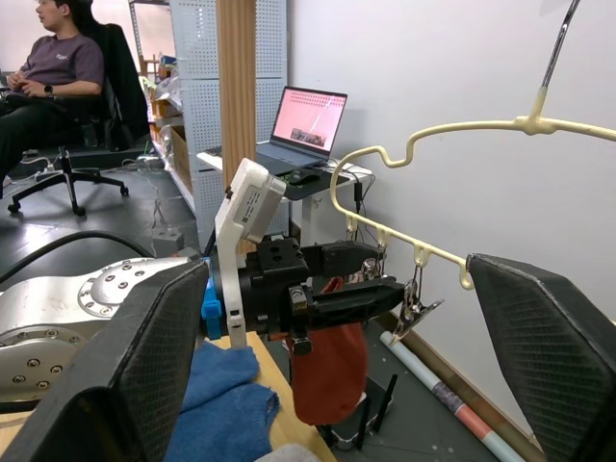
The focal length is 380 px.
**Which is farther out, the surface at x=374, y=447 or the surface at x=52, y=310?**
the surface at x=374, y=447

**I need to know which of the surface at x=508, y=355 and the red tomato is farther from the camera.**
red tomato not found

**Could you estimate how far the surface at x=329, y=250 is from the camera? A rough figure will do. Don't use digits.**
two hundred seventy-nine millimetres

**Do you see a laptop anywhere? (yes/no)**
yes

